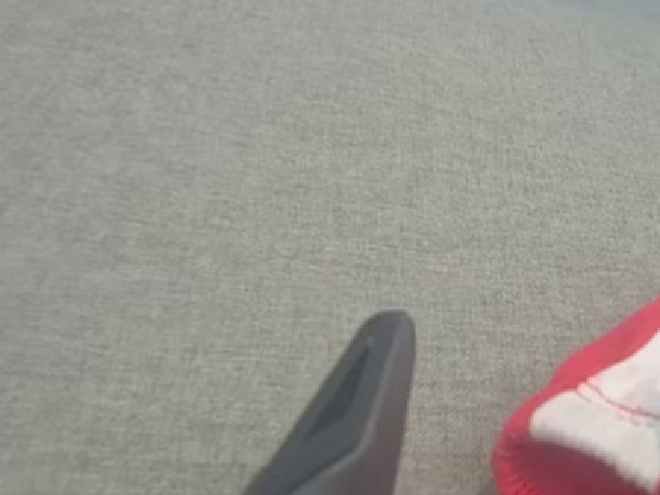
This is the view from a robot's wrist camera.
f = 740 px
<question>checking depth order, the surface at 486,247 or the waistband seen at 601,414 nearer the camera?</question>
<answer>The waistband seen at 601,414</answer>
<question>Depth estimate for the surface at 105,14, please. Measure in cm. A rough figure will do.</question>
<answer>25 centimeters</answer>
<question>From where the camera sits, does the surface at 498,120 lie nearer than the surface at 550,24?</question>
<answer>Yep</answer>
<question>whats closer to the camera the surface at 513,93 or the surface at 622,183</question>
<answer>The surface at 622,183</answer>
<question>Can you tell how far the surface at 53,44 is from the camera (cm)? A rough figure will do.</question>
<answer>23 centimeters</answer>
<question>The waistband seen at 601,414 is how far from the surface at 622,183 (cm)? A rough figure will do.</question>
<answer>12 centimeters</answer>
